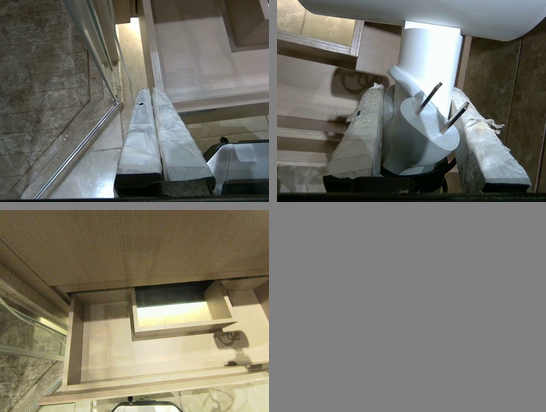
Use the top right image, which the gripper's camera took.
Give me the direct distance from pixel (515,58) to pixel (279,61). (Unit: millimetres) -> That's roughly 579 millimetres.
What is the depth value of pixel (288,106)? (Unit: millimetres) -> About 428 millimetres.
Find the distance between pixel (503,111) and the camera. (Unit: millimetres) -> It's roughly 470 millimetres from the lens.
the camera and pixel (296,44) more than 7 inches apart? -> yes
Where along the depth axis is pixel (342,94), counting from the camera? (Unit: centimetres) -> Close to 47.3 centimetres.
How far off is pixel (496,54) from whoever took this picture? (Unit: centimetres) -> About 51.9 centimetres.
